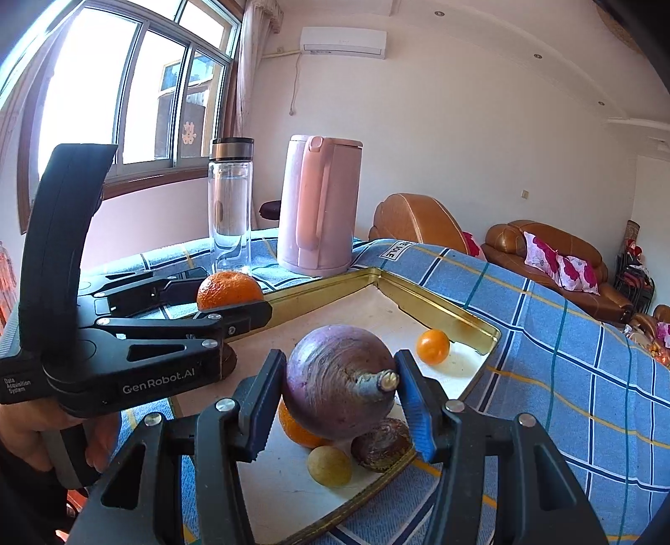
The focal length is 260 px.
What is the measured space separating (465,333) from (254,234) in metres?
0.43

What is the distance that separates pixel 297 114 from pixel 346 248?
7.382 ft

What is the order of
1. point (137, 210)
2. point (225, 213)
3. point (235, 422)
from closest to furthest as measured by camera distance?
point (235, 422) → point (225, 213) → point (137, 210)

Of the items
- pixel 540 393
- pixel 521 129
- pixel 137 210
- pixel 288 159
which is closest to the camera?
pixel 540 393

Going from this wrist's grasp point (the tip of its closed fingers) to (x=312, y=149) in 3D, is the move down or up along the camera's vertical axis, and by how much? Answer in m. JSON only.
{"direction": "up", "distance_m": 0.210}

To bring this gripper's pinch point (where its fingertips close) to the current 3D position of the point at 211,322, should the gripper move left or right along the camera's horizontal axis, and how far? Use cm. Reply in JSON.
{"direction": "left", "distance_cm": 6.4}

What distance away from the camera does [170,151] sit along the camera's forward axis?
1.24 meters

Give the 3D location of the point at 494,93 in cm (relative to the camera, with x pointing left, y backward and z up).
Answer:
(-158.4, -166.4, 197.1)

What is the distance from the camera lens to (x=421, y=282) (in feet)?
1.24

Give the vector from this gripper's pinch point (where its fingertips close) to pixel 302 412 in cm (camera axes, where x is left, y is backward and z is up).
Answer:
(1.5, 3.7, -1.2)

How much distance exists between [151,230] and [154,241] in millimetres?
70

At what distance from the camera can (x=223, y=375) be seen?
0.629 feet

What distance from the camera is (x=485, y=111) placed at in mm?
1783

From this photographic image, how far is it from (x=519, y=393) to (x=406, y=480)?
16.3 centimetres

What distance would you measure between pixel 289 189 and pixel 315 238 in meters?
0.10

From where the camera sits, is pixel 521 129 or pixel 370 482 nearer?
pixel 370 482

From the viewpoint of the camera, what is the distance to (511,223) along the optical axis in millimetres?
2191

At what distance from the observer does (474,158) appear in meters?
2.03

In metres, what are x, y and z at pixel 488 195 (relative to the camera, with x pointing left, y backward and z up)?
(-1.534, -2.173, 0.942)

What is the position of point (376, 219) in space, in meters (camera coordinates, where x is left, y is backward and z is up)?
(-0.313, -2.050, 0.564)

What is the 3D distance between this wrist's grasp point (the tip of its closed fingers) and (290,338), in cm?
14.3

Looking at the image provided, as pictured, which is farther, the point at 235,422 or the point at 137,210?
the point at 137,210

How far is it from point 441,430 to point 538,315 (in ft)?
1.12

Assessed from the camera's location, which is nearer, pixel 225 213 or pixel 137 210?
pixel 225 213

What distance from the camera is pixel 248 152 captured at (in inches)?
11.80

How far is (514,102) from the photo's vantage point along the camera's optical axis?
1654mm

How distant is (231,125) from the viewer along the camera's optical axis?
1726mm
